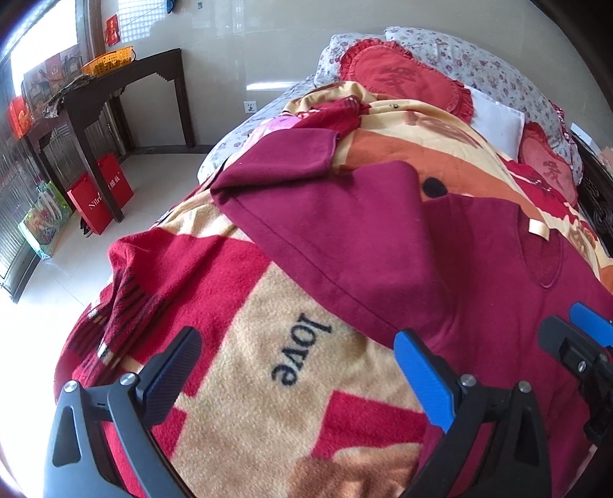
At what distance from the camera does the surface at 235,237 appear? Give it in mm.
~202 mm

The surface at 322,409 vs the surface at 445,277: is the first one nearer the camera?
yes

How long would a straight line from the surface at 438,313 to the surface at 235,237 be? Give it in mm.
~176 mm

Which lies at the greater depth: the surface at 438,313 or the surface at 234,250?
the surface at 234,250

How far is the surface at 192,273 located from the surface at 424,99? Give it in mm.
~733 mm

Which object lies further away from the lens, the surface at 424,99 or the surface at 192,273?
the surface at 424,99

